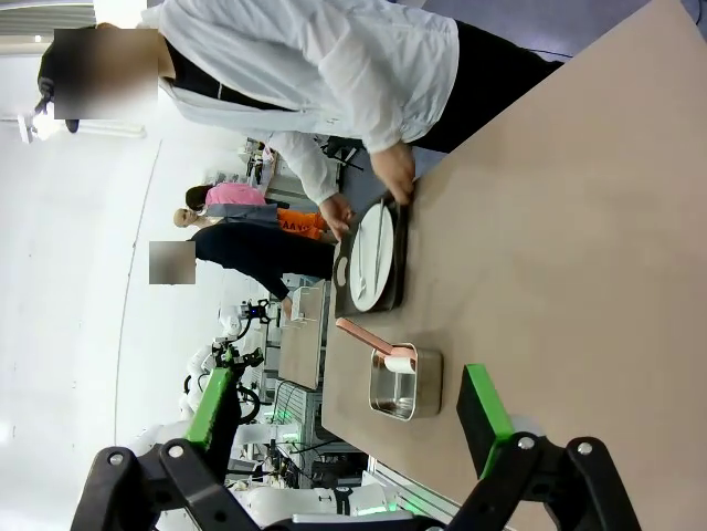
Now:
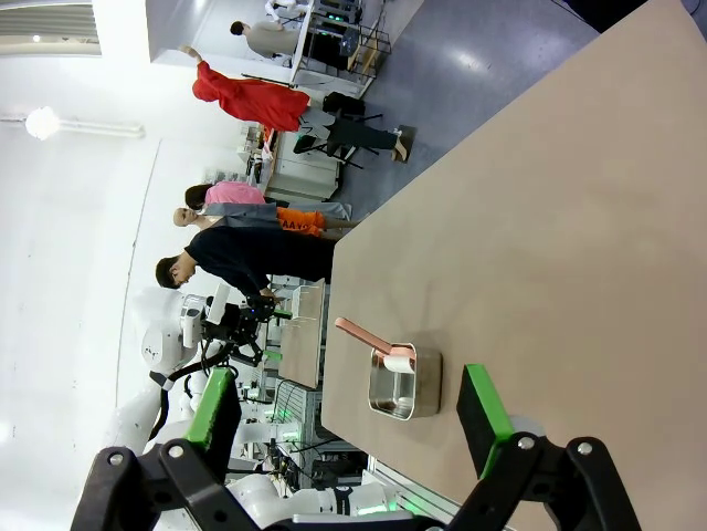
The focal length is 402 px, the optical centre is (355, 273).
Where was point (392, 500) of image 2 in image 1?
[392, 501]
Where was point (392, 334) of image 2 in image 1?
[393, 335]
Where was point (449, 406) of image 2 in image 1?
[449, 406]
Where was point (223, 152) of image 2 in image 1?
[224, 153]
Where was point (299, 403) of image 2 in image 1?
[300, 404]
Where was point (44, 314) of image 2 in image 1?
[44, 314]
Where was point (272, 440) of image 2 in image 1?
[272, 441]
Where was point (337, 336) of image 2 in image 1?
[337, 337]
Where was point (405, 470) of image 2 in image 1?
[405, 471]
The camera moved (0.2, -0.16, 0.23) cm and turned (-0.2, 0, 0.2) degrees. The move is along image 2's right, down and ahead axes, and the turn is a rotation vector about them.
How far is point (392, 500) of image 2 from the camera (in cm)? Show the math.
Match in image 1: (392, 501)
Lens distortion: too large to triangulate
Depth ≈ 96.5 cm
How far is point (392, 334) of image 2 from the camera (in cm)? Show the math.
Match in image 1: (393, 335)
Lens distortion: small
Corrected for the turn = (393, 335) rotated by (0.2, 0, -0.2) degrees = (393, 333)
Shift in x = 393 - 392 = 1 px, too small to triangulate
Depth ≈ 82.2 cm
